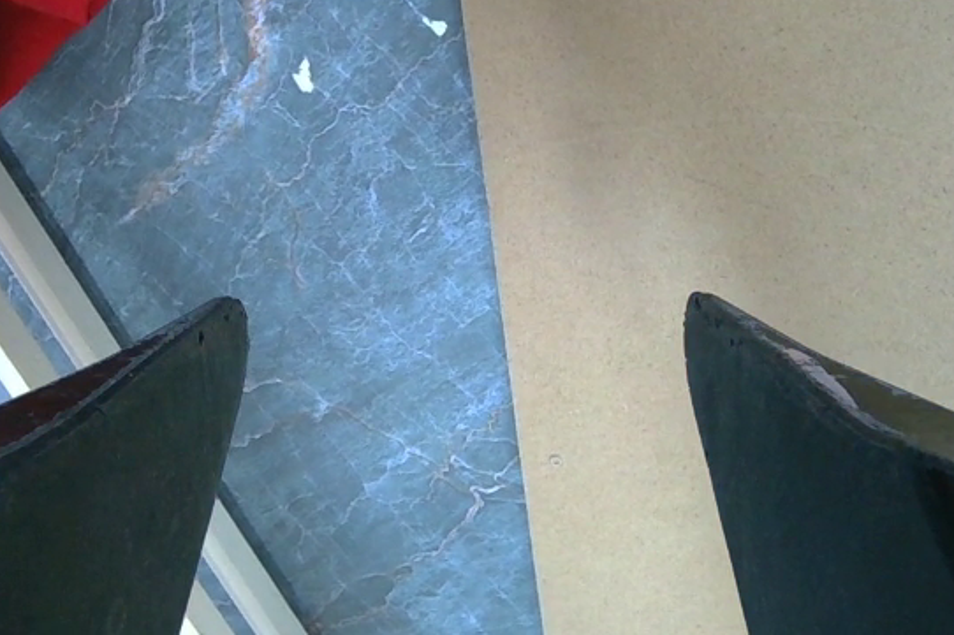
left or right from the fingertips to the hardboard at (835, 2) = right
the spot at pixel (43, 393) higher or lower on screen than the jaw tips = lower
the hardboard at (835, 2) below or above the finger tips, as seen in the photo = above
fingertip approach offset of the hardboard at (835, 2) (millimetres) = 81
